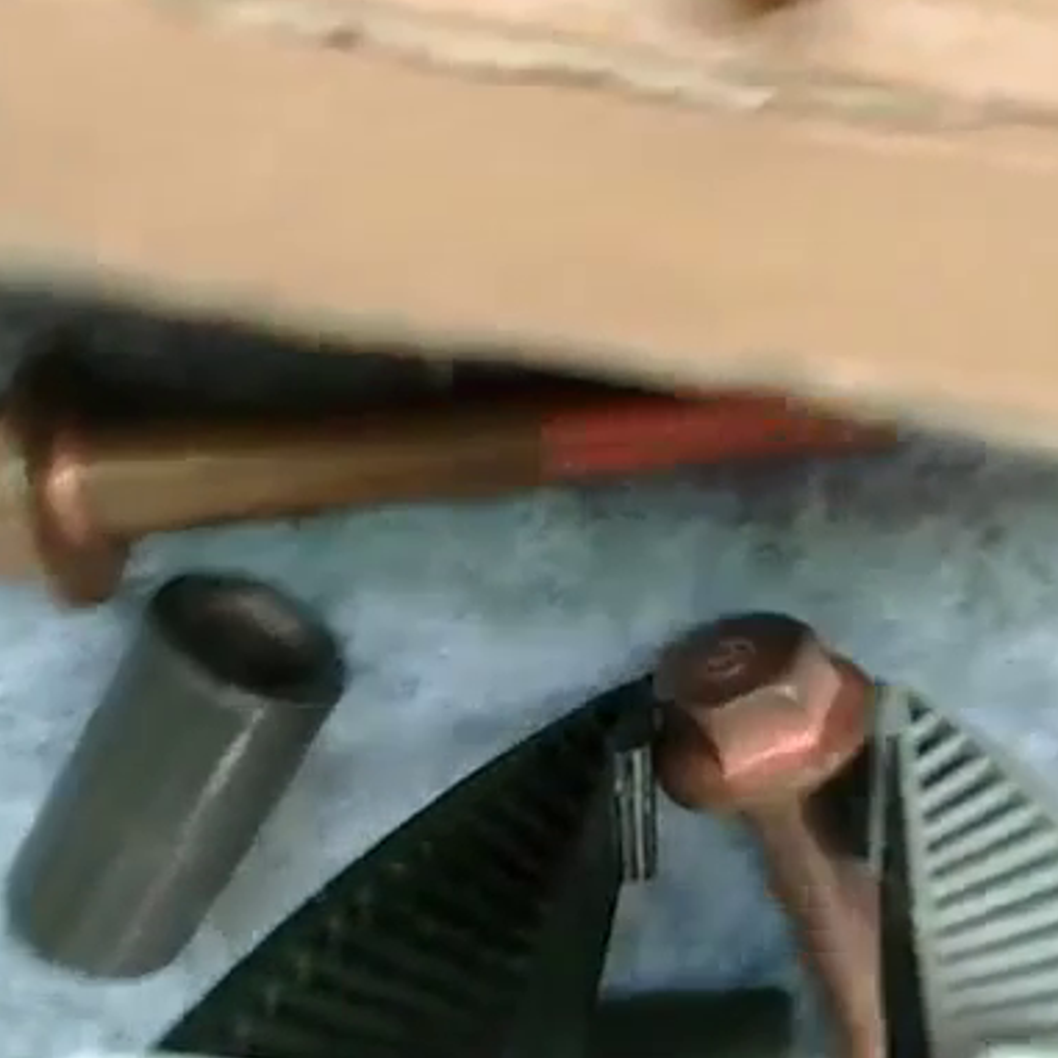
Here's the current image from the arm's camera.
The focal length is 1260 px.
What would you say the width of the dark sleeve is in millimeters? Number only.
18
Estimate the physical length of the dark sleeve from the picture. I need it in millimeters. Number only.
41
Straight-line distance, the copper bolt located at (x=776, y=784) to the dark sleeve located at (x=179, y=765) in millimeters? Number only.
54
